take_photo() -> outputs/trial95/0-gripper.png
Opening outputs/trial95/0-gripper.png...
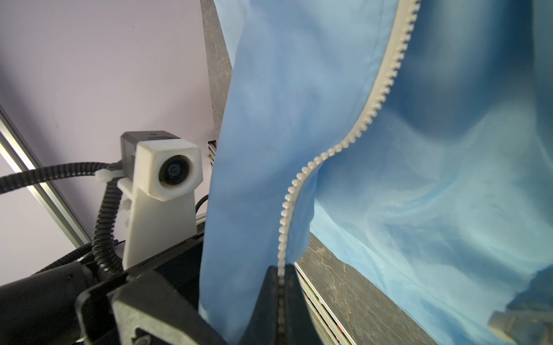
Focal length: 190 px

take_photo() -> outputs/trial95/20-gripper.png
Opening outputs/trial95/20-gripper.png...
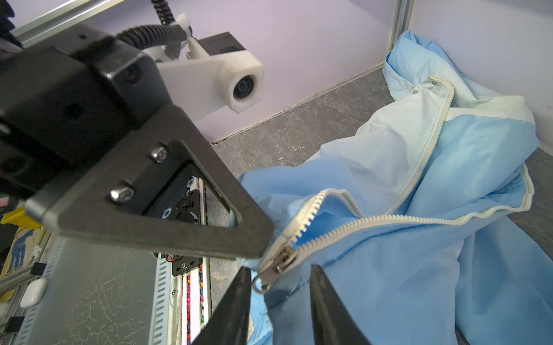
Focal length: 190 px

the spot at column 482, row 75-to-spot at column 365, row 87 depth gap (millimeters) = 139
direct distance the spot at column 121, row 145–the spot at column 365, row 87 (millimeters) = 640
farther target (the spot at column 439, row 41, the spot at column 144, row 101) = spot at column 439, row 41
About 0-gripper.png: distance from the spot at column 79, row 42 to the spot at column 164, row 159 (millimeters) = 473
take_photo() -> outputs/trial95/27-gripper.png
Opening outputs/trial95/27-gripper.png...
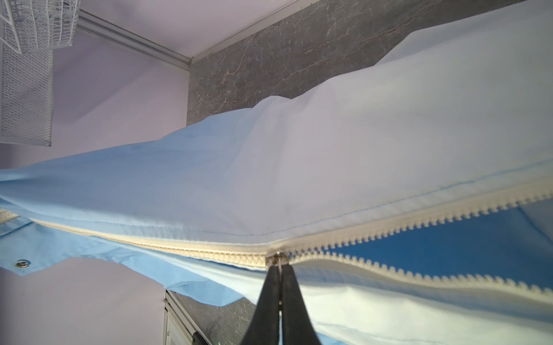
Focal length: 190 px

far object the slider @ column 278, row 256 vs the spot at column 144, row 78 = spot at column 144, row 78
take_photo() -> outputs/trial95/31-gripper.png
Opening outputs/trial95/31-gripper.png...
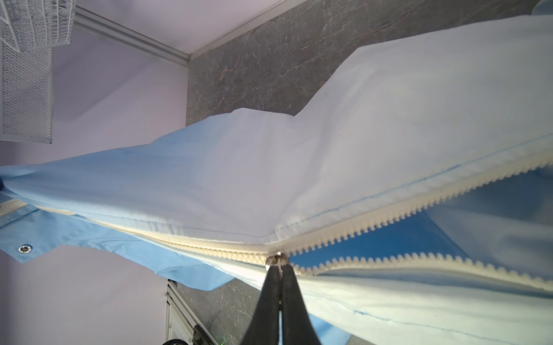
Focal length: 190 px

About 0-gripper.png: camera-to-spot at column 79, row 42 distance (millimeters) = 373
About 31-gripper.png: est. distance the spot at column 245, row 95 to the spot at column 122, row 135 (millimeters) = 407
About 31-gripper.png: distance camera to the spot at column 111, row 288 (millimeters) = 572
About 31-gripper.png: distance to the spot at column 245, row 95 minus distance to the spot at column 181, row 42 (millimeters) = -141
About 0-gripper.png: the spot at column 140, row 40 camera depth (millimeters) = 419
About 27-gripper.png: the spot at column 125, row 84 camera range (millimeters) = 538
